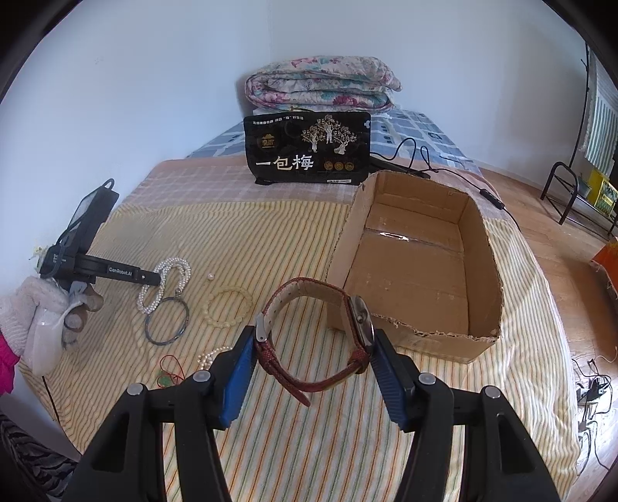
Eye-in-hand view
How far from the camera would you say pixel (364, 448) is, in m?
Estimated at 0.156m.
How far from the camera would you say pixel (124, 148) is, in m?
Estimated at 0.438m.
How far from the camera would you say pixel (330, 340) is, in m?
Estimated at 0.229m.
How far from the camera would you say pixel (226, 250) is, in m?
Estimated at 0.326m.
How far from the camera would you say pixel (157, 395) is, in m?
Estimated at 0.063m.
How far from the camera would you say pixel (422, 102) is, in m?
Estimated at 1.148m.
